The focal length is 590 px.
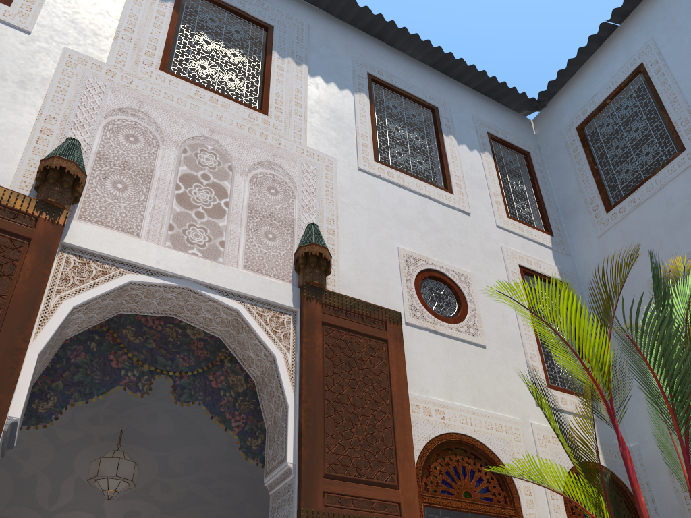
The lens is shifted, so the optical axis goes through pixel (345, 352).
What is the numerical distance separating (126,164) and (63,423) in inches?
92.1

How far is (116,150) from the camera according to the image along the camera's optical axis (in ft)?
9.34

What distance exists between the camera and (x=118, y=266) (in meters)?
2.54

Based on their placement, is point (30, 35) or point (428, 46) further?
point (428, 46)

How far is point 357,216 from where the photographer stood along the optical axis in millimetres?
3503

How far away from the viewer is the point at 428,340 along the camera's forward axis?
10.7 ft

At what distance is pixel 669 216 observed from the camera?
3841mm

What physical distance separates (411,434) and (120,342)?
4.63ft

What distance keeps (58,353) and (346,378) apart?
126 centimetres

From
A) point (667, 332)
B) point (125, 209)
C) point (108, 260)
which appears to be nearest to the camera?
point (667, 332)

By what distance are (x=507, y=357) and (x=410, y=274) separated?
2.51 feet

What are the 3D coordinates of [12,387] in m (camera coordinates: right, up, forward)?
(-1.14, -0.12, 2.03)

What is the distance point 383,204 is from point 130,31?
1.73 metres

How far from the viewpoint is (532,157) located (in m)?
5.00

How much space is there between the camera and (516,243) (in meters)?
4.22

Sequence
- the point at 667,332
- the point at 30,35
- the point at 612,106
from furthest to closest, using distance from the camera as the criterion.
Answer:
the point at 612,106, the point at 30,35, the point at 667,332

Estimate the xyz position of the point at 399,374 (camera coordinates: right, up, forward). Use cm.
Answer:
(27, -11, 294)

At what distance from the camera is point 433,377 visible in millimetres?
3150

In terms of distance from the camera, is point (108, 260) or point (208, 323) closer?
point (108, 260)

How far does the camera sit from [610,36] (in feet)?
15.5

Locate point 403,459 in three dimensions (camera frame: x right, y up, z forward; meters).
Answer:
(0.27, -0.49, 2.70)

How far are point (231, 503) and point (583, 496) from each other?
3094 mm
